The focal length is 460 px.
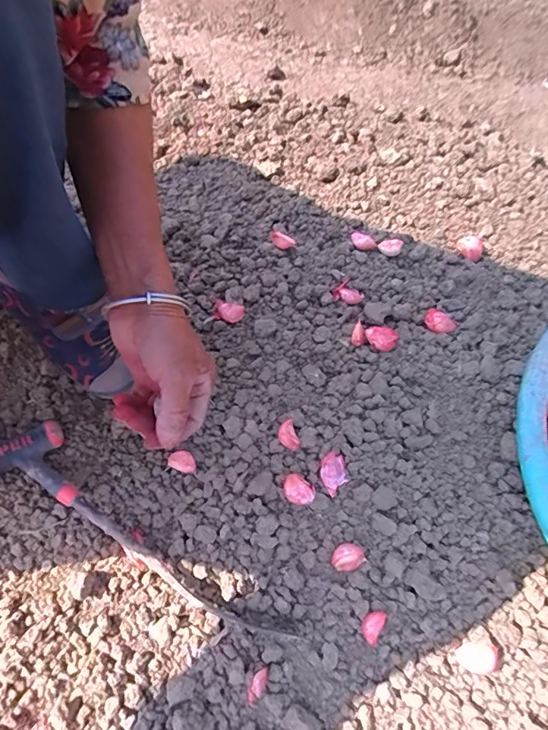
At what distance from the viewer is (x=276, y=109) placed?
26.54 inches

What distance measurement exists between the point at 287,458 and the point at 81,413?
0.21 meters

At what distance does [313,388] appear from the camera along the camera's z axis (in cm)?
48.3

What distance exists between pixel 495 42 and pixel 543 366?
2.451ft

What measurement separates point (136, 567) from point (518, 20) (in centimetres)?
105.0

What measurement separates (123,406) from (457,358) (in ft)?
1.11

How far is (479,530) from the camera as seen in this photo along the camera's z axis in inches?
16.41

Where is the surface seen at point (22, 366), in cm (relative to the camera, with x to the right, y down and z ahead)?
(-27.1, 0.2, 49.4)

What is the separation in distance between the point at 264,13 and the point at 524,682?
1058 millimetres

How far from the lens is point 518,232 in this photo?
1.829 feet

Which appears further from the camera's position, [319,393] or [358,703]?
[319,393]

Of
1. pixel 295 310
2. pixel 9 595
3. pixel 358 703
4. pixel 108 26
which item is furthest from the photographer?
pixel 295 310

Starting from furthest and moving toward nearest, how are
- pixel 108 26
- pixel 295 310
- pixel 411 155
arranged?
pixel 411 155, pixel 295 310, pixel 108 26

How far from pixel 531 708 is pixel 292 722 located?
188mm

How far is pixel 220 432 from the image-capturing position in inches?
18.16

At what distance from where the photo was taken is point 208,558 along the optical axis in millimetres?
411

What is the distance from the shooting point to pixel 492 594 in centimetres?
39.7

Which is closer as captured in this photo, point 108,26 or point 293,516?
point 108,26

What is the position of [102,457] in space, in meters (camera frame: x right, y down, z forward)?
(-0.166, 0.090, 0.445)

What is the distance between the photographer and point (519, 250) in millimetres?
546

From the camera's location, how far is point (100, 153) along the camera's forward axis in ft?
1.06

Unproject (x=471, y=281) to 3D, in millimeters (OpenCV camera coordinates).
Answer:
(226, -95, 525)

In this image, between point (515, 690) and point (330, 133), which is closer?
point (515, 690)
